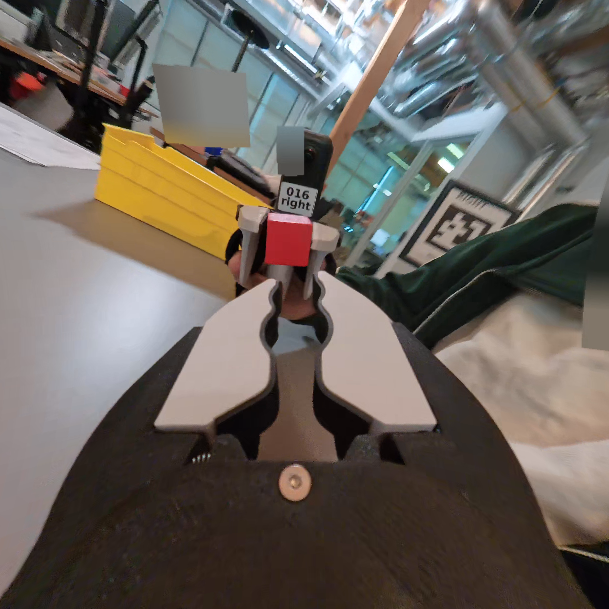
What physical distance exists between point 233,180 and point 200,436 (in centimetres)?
178.5

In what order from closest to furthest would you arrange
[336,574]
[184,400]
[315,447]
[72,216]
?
1. [336,574]
2. [184,400]
3. [315,447]
4. [72,216]

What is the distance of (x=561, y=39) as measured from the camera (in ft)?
6.172

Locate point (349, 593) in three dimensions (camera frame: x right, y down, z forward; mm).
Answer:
(6, 41, 39)

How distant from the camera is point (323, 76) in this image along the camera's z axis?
184.30 inches

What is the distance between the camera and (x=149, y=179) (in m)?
0.379

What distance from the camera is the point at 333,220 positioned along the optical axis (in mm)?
4544

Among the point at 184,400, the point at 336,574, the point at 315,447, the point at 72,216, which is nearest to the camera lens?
the point at 336,574

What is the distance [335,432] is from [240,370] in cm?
3.2

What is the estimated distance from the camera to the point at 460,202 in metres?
0.918

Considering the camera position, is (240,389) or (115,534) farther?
(240,389)

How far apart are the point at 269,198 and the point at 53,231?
1636 millimetres

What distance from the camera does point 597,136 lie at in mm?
2431

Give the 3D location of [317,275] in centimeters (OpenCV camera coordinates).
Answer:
(0.5, -1.4, 12.4)

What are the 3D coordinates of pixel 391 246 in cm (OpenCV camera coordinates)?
(142.5, -97.0, 446.9)

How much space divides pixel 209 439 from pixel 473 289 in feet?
1.169

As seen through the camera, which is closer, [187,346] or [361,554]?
[361,554]

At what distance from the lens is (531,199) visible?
2576 millimetres

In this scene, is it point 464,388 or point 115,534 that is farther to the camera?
point 464,388

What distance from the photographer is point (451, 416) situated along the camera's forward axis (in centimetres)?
6.7

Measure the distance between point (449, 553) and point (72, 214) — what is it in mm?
434

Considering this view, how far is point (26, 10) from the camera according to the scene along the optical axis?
3.825 meters

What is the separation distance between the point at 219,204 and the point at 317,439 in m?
0.353
